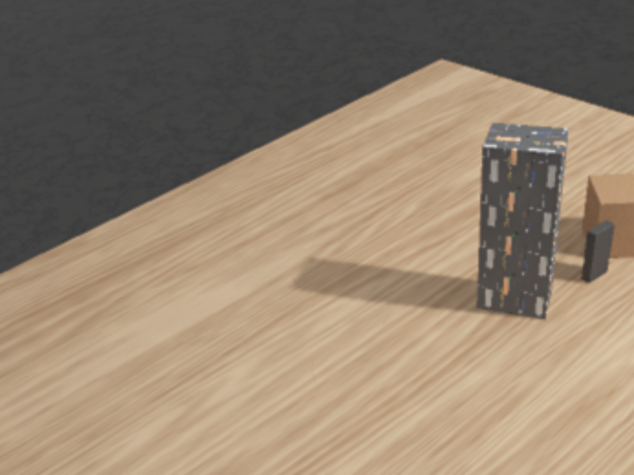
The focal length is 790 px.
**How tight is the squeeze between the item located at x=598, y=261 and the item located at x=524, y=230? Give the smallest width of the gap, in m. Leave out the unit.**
0.038

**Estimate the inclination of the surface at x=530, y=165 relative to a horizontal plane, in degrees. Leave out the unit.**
90

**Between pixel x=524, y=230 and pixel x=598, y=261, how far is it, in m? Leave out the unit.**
0.133

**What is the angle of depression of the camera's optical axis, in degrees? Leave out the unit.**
35

